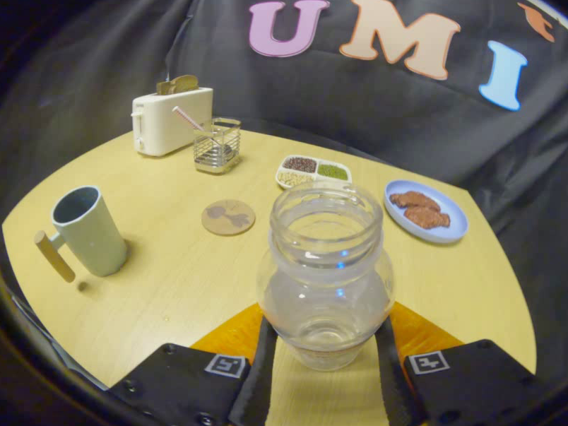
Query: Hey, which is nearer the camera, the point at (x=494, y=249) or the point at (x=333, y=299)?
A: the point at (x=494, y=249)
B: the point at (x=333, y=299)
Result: B
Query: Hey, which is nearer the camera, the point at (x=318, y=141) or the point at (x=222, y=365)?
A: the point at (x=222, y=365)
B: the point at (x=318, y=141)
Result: A
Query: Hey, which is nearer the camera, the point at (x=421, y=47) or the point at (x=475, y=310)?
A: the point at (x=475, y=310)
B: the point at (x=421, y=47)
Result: A
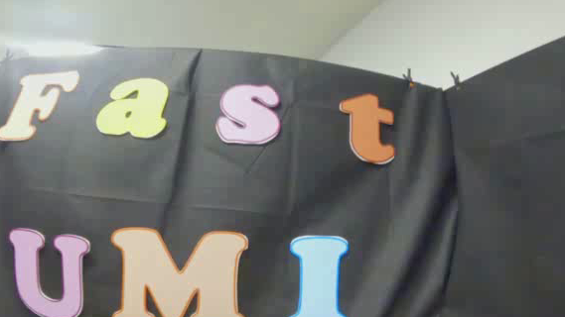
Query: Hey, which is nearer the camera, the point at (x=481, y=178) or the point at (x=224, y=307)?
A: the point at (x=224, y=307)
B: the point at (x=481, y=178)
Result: A
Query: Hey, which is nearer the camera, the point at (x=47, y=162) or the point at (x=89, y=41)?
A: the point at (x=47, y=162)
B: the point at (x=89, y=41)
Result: A
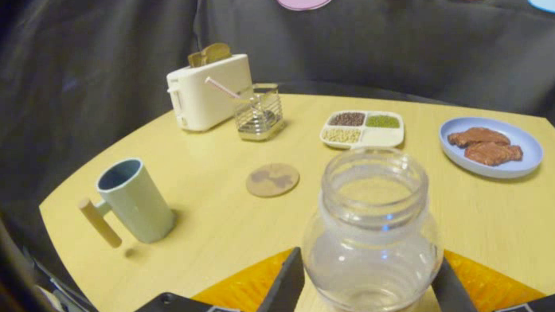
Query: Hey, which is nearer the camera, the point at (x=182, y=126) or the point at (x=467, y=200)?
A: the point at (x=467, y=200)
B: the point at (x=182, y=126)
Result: A
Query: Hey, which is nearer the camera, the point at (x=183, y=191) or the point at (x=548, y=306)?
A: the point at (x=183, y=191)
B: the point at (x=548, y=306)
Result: B
